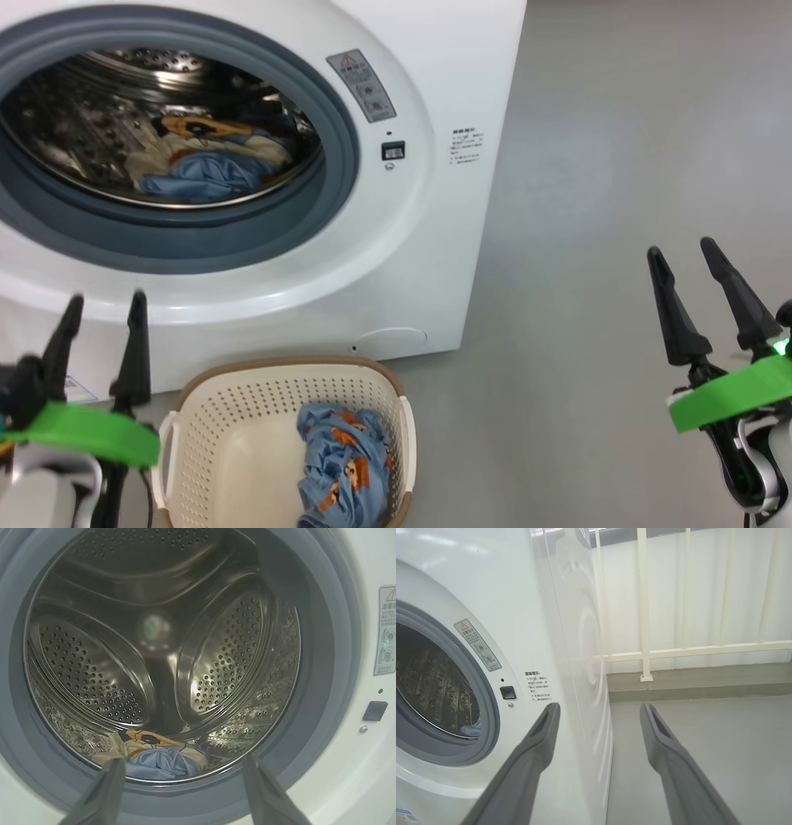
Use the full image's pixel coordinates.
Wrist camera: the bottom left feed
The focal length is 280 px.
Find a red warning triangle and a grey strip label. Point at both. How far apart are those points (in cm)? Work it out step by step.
Red warning triangle: at (392, 595), depth ≈ 21.7 cm
Grey strip label: at (391, 630), depth ≈ 23.3 cm
Offset across the image ≈ 2.5 cm
Depth offset = 23.3 - 21.7 = 1.6 cm
Straight-line distance = sqrt(offset across the image^2 + depth offset^2) = sqrt(2.5^2 + 1.6^2) = 3.0 cm
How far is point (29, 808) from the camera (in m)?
0.257
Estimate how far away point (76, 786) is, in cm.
26.8
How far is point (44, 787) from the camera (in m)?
0.248
